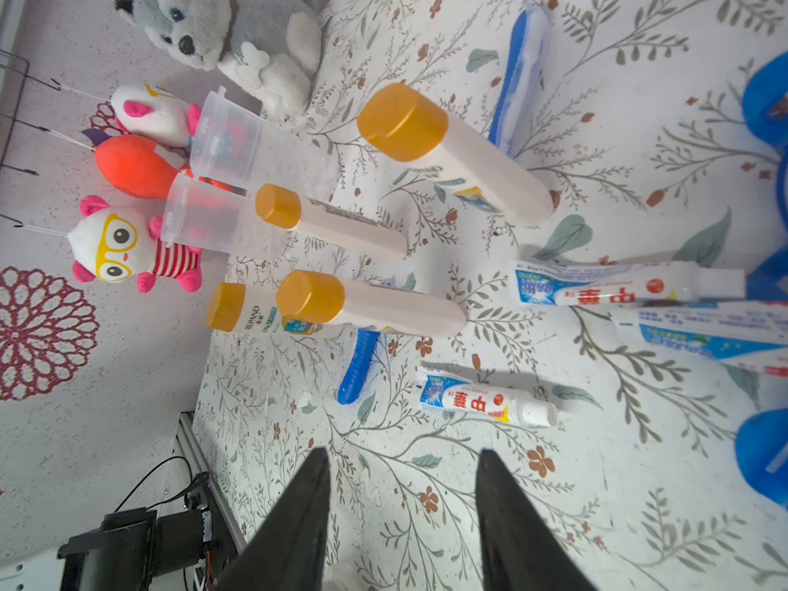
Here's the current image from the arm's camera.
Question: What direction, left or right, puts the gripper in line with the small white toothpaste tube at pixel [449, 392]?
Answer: Easy: right.

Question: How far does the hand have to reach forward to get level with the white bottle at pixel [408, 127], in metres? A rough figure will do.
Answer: That'd be 0.08 metres.

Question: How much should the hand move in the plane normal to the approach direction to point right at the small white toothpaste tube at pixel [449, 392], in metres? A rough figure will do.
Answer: It's 0.03 metres to the right and 0.07 metres down.

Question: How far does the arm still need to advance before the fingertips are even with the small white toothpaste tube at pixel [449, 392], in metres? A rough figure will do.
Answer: Looks like 0.10 metres.

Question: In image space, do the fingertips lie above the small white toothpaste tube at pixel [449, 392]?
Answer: No.

